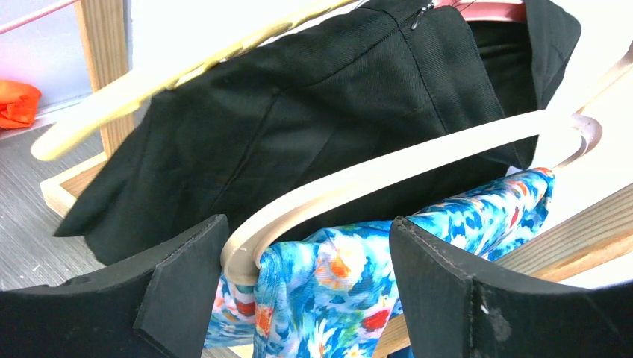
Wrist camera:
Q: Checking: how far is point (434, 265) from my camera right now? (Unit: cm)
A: I'd say 9.5 centimetres.
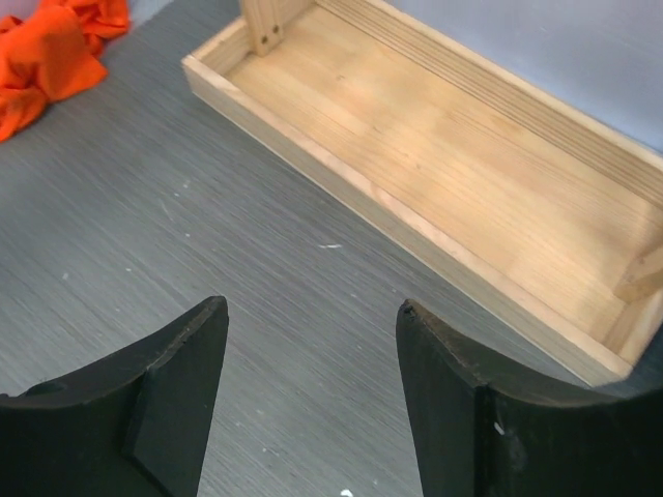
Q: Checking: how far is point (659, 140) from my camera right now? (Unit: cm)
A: I'd say 55.0 centimetres.
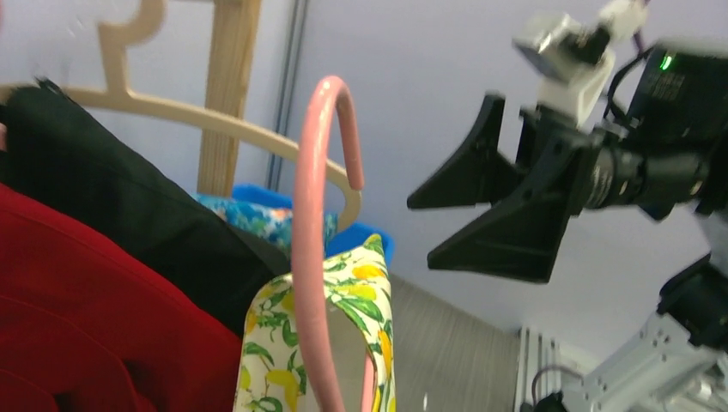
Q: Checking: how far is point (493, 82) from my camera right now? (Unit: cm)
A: I'd say 74.5 centimetres.
